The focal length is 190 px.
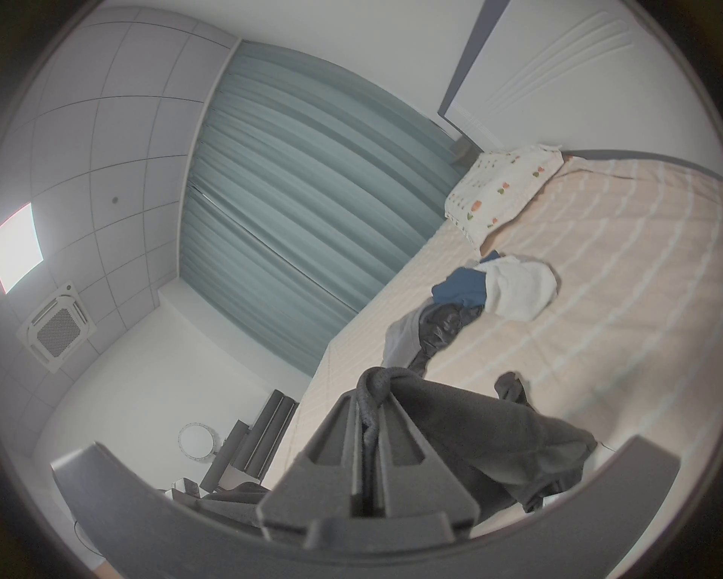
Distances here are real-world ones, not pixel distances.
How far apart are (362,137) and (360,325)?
1.374m

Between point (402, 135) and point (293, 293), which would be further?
point (293, 293)

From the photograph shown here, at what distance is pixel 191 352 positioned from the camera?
2.274 m

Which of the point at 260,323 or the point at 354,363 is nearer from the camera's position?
the point at 354,363

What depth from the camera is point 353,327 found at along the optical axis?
4.921 feet

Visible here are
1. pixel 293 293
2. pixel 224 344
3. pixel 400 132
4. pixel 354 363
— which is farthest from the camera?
pixel 224 344

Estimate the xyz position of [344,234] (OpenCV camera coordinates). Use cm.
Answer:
(-13.8, -46.9, 163.2)

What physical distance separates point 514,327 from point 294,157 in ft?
5.863

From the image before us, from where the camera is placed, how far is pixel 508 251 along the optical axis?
1.465 feet

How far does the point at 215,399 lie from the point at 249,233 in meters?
2.313

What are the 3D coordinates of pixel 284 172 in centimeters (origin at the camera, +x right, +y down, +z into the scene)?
(-65.0, -100.2, 144.7)

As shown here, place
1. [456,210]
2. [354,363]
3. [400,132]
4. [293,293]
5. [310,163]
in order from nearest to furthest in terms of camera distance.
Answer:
[456,210] < [354,363] < [400,132] < [310,163] < [293,293]

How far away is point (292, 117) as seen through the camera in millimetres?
1203

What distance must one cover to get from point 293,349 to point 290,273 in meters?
1.235

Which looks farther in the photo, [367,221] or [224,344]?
[224,344]

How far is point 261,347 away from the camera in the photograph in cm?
272.5

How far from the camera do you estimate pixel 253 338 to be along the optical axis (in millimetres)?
2723

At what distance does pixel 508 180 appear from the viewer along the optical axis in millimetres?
479

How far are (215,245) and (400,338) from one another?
247.5cm

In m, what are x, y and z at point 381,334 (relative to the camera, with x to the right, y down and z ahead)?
(0.098, 0.215, 0.909)

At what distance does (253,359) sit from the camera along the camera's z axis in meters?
2.557

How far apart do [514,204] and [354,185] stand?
121.1 cm

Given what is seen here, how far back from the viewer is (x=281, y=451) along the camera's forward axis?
947 mm
